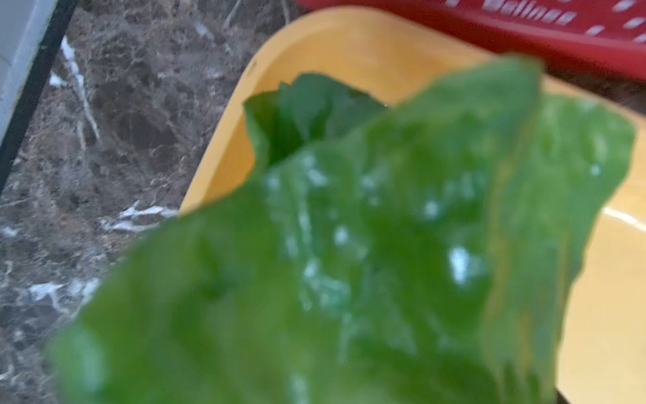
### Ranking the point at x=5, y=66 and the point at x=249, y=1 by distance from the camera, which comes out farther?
the point at x=5, y=66

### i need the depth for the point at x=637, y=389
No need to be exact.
19 cm

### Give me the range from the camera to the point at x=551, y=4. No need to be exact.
15 cm

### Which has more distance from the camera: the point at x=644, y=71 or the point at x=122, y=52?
the point at x=122, y=52

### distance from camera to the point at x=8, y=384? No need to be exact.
27 cm

